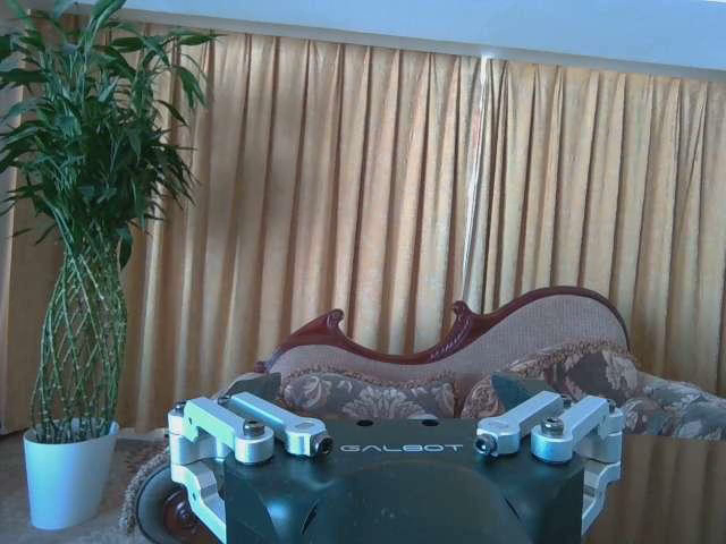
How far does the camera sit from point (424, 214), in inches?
Its depth is about 100.9 in.
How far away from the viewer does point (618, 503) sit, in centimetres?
Maybe 57.5 cm.
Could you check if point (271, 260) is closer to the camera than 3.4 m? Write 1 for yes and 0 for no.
1
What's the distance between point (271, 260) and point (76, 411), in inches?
My estimate is 46.3 in.
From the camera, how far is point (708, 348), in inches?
Estimated at 104.3 in.
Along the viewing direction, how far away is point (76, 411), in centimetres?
182.9 cm.
